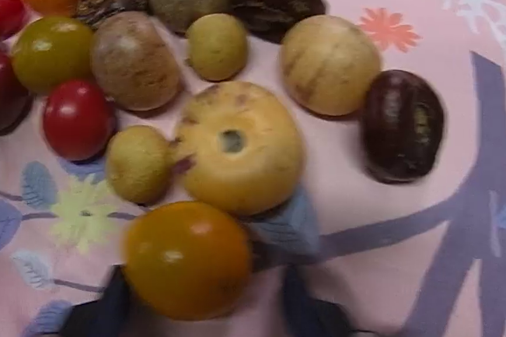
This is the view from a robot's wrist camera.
I'm about to grab the orange tomato. How wide is it? No need to be exact. Use a full sentence. For the orange tomato, the width is 0.04 meters.
Range to the orange tomato? No need to be exact. Use a full sentence. The camera sees the orange tomato at a depth of 0.10 meters.
